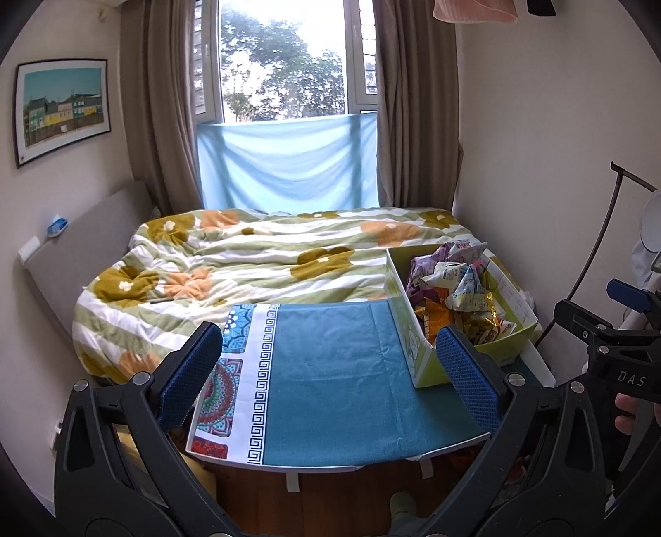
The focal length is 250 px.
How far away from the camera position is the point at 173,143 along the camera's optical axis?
4.119ft

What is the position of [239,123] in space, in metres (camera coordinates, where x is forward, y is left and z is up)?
(1.454, 0.597, 0.860)

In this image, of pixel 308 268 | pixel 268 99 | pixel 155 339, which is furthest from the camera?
pixel 268 99

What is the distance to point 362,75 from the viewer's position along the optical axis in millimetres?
1277

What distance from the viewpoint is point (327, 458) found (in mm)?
317

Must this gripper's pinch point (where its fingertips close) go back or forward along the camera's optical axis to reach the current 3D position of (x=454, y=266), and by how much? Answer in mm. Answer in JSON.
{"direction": "forward", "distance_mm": 274}

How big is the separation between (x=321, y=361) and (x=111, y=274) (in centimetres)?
107.4

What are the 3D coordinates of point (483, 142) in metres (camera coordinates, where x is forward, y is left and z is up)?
(1.103, -0.830, 0.598)

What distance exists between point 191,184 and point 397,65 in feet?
4.58

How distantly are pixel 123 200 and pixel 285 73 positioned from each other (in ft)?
4.32

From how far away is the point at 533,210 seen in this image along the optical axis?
2.673 feet

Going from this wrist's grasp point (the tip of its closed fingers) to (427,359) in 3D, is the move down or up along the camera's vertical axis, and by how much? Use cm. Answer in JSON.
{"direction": "down", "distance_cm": 13.8}

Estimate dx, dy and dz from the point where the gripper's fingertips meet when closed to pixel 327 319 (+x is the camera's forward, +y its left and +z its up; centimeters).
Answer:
(48.3, 0.6, -12.7)

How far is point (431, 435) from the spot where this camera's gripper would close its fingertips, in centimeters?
38.7

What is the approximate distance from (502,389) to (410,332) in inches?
14.73

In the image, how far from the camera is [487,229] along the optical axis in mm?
1246

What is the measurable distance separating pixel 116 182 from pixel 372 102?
1.72 m

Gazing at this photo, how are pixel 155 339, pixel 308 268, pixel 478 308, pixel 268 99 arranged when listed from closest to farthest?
pixel 478 308, pixel 155 339, pixel 308 268, pixel 268 99

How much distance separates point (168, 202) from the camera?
4.910 feet

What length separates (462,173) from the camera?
1468 mm

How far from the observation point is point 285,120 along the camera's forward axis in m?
1.47

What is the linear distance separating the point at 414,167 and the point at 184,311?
1473 mm

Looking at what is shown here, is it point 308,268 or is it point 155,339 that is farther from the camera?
point 308,268

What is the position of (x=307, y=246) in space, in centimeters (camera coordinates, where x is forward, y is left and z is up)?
(124.7, 11.1, 3.2)

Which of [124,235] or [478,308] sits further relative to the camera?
[124,235]

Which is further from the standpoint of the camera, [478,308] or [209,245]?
[209,245]

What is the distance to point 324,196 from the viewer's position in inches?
67.00
